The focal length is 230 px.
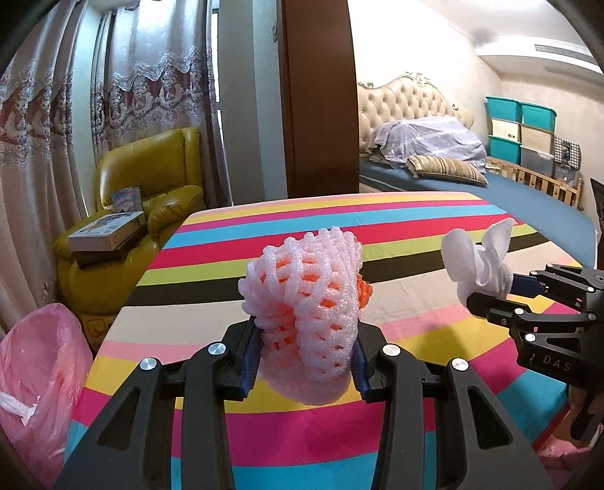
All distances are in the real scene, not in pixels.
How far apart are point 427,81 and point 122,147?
9.590 feet

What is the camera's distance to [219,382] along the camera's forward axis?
6.3 centimetres

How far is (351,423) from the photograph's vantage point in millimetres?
124

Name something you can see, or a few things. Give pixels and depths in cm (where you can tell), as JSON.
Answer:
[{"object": "foam fruit net", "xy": [302, 298]}, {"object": "pink-lined bin", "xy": [34, 377]}, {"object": "striped table", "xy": [396, 248], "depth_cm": 31.5}]

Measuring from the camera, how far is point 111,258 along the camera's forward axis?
74.5 cm

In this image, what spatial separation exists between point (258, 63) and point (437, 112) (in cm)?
194.0

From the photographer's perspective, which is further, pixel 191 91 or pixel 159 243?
pixel 191 91

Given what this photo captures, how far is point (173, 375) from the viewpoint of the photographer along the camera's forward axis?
0.06 metres

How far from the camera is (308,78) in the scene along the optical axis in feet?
2.03

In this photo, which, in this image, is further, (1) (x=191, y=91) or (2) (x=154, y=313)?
(1) (x=191, y=91)

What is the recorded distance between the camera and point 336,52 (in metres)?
0.59

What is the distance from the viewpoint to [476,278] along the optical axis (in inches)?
4.39

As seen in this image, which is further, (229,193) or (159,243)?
(229,193)

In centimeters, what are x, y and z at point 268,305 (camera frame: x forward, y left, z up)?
(8.9, 1.4, -2.2)

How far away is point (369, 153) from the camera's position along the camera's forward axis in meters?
1.87

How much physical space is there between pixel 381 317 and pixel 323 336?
5.75 inches

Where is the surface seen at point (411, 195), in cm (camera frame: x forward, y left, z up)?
(53.5, -27.0, 13.6)

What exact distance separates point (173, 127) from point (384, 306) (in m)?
1.82
